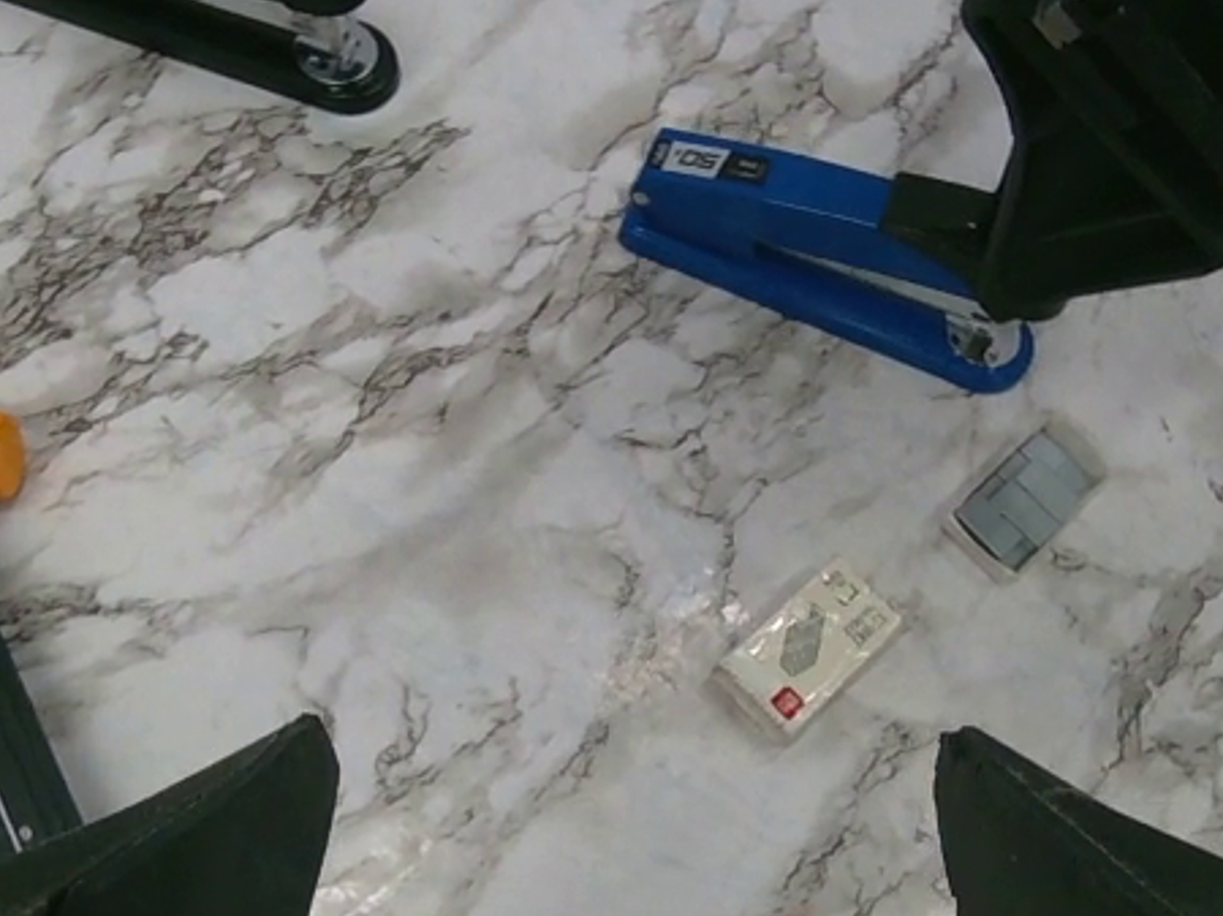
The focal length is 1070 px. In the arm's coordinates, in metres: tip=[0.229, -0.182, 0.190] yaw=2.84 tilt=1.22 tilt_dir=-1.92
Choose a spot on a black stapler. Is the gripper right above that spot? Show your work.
Black stapler: pixel (332, 63)
Spot straight below the gripper: (577, 878)
Gap right in the image ~ -0.095 m
Gap up in the image ~ 0.276 m
Image right, in the arm's axes = (cos(yaw), sin(yaw)) = (cos(2.84), sin(2.84)) = (-0.955, 0.297)
Image up, in the arm's axes = (-sin(yaw), cos(yaw)) = (-0.297, -0.955)
Move = gap right * image right + gap up * image up = -0.095 * (-0.955, 0.297) + 0.276 * (-0.297, -0.955) = (0.009, -0.292) m
Goal = tip + move = (0.229, -0.182) + (0.009, -0.292) = (0.238, -0.474) m
Distance to move = sqrt(0.009**2 + (-0.292)**2) = 0.292 m
Lined up (within 0.02 m)? 0.292 >= 0.02, so no
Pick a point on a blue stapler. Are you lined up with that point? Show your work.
Blue stapler: pixel (773, 226)
Spot straight below the gripper: (577, 878)
Gap right in the image ~ 0.056 m
Gap up in the image ~ 0.205 m
Image right, in the arm's axes = (cos(yaw), sin(yaw)) = (cos(2.84), sin(2.84)) = (-0.955, 0.297)
Image up, in the arm's axes = (-sin(yaw), cos(yaw)) = (-0.297, -0.955)
Move = gap right * image right + gap up * image up = 0.056 * (-0.955, 0.297) + 0.205 * (-0.297, -0.955) = (-0.114, -0.179) m
Goal = tip + move = (0.229, -0.182) + (-0.114, -0.179) = (0.115, -0.361) m
Distance to move = sqrt((-0.114)**2 + (-0.179)**2) = 0.212 m
Lined up (within 0.02 m)? 0.212 >= 0.02, so no
